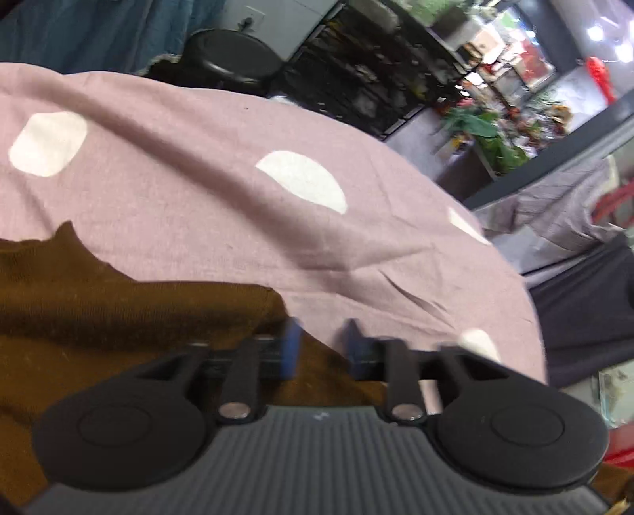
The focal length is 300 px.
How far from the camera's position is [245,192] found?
14.2 cm

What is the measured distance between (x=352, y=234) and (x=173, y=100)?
13.5cm

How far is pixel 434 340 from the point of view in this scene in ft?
0.472

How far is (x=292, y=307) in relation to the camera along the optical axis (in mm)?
143

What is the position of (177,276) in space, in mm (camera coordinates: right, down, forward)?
(-65, 9, 124)

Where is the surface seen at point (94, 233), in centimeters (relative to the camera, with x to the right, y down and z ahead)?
(-10.7, -1.1, 11.0)

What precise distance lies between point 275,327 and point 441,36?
75.7 cm

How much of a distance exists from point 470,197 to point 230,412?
1877 millimetres

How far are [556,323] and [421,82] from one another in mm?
1049

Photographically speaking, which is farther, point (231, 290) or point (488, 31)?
point (488, 31)

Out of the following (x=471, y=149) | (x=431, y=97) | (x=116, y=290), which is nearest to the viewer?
(x=116, y=290)

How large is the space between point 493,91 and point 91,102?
13.687 feet

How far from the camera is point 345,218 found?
0.153 metres

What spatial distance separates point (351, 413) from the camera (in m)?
0.061

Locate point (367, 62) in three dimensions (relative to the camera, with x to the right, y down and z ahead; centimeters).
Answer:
(11.2, -45.2, 57.5)

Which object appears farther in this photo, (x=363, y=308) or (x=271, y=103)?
(x=271, y=103)

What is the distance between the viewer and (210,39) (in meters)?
0.633

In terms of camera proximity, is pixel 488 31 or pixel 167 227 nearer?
pixel 167 227

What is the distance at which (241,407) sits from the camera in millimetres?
61

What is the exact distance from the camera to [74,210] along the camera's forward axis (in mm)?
107

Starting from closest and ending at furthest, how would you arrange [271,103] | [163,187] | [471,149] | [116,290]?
[116,290] < [163,187] < [271,103] < [471,149]

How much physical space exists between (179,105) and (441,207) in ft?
0.655

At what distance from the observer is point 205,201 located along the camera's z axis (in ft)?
0.466
